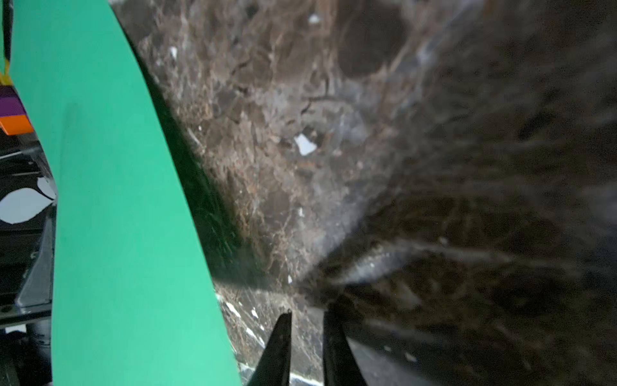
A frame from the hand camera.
- pixel (298, 367) vs pixel (404, 314), which is further away
- Farther: pixel (298, 367)
- Compare the depth of pixel (256, 331) and pixel (309, 292); which is closer to the camera?
- The nearer one is pixel (309, 292).
- Tell me the distance from the camera to pixel (357, 187).
- Maybe 6.5 cm.
- camera-to-pixel (232, 337) minus camera-to-pixel (308, 292)?
- Roughly 8.5 cm farther from the camera.
